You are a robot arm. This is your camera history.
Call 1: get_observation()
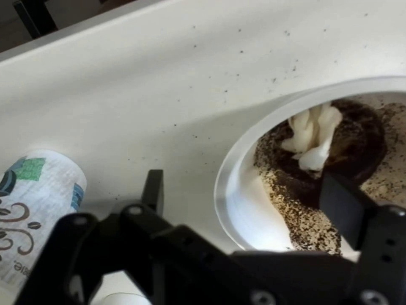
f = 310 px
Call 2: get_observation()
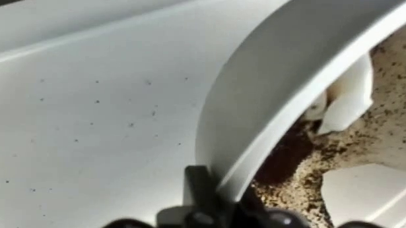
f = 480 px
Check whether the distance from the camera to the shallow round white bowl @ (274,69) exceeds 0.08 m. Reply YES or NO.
YES
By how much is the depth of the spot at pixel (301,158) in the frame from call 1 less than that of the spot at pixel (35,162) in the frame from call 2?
0.057 m
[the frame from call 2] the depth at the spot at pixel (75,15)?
roughly 0.215 m
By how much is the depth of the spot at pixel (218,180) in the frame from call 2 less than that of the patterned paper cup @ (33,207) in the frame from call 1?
0.052 m
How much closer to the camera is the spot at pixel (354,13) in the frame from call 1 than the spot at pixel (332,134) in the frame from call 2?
0.061 m
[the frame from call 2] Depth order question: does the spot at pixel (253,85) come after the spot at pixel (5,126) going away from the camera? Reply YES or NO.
NO
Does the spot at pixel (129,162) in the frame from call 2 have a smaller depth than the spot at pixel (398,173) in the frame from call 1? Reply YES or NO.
NO
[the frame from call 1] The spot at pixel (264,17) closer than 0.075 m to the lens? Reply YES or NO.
NO
